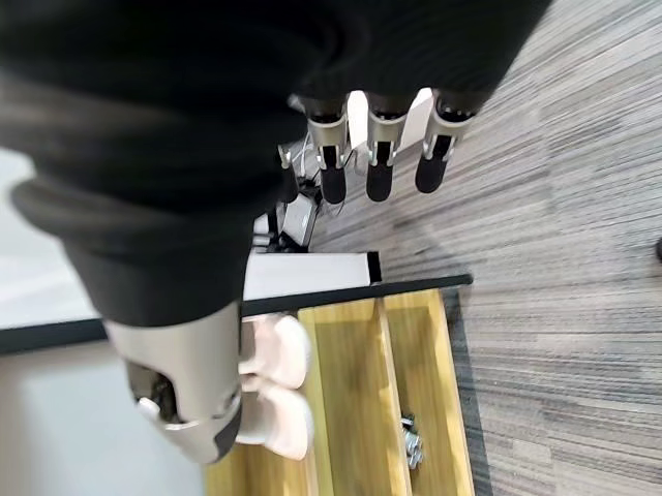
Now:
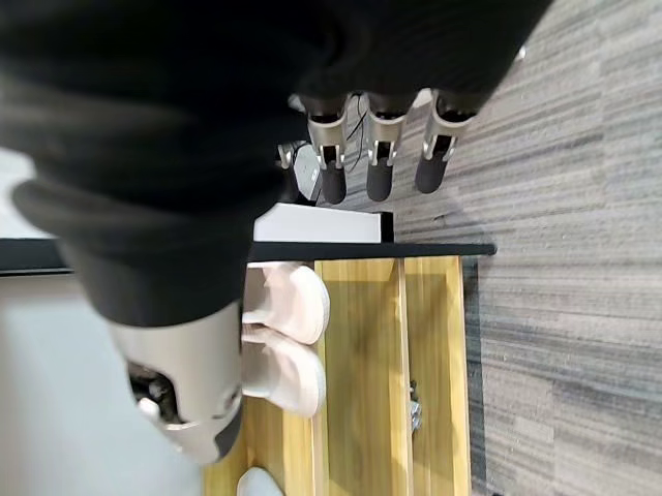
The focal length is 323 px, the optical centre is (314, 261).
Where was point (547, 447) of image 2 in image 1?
[547, 468]
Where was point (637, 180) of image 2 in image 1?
[585, 208]
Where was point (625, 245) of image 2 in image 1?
[584, 267]
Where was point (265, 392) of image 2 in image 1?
[262, 438]
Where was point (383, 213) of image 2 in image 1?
[369, 252]
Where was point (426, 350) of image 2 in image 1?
[419, 381]
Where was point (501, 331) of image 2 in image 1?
[487, 356]
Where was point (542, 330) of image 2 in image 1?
[524, 352]
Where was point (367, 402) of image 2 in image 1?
[365, 438]
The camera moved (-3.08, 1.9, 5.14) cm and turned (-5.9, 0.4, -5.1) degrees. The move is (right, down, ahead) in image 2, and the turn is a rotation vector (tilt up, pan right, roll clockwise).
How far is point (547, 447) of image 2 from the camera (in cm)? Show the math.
Same point in image 1: (547, 468)
Lens distortion: small
With the camera's turn undone = (547, 468) rotated by (5.9, -0.4, 5.1) degrees = (513, 441)
Shift in x = 513 - 547 = -34 px
Pixels from centre = 513 - 314 = 199 px
Depth = (focal length * move right - pixels from centre * move ahead) / shift = (323 * (-3.08) - 199 * 5.14) / (-34) = (-994.84 - 1022.86) / (-34) = -2017.7 / (-34) = 59.3 cm
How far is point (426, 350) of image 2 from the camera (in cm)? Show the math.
Same point in image 1: (419, 381)
Lens distortion: small
With the camera's turn undone = (419, 381) rotated by (5.9, -0.4, 5.1) degrees = (404, 353)
Shift in x = 404 - 426 = -22 px
Pixels from centre = 404 - 314 = 90 px
Depth = (focal length * move right - pixels from centre * move ahead) / shift = (323 * (-3.08) - 90 * 5.14) / (-22) = (-994.84 - 462.6) / (-22) = -1457.44 / (-22) = 66.2 cm
